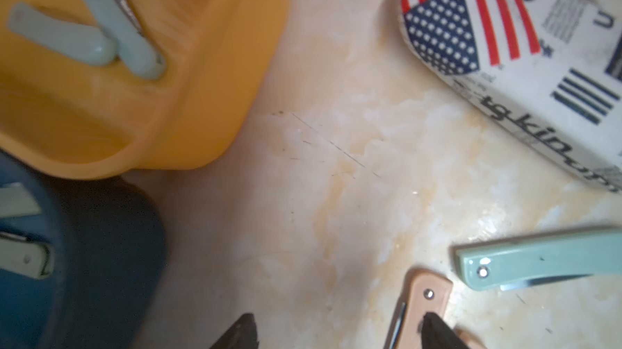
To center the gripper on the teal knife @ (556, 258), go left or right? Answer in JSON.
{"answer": "right"}

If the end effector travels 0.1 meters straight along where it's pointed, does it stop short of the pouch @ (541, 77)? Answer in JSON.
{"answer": false}

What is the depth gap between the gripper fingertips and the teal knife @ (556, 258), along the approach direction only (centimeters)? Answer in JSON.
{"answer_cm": 3.5}

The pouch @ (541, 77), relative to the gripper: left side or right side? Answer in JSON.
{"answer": "right"}

